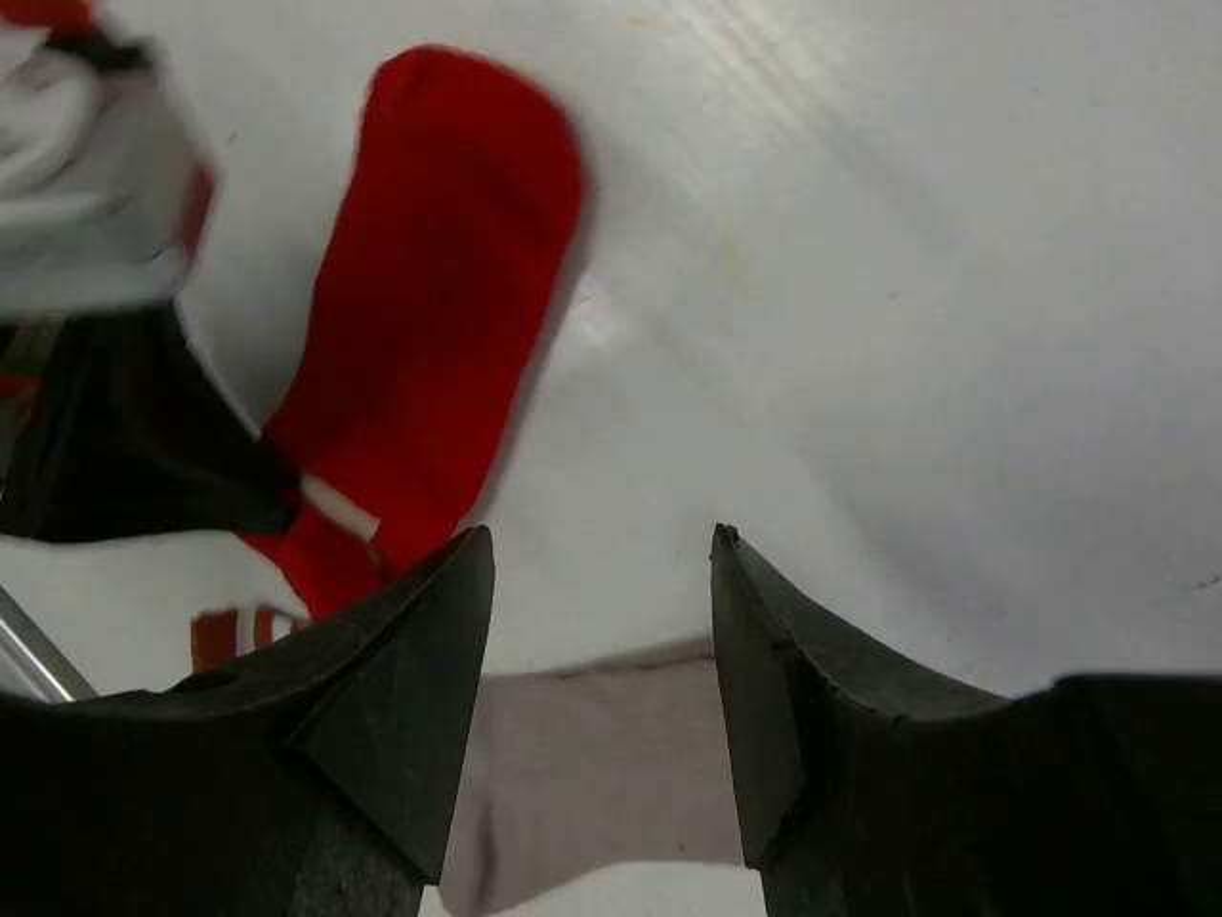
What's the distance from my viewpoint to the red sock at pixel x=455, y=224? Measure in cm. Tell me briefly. The camera sees the red sock at pixel x=455, y=224 at a depth of 23.3 centimetres.
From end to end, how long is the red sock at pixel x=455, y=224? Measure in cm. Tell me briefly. The estimate for the length of the red sock at pixel x=455, y=224 is 15.1 centimetres.
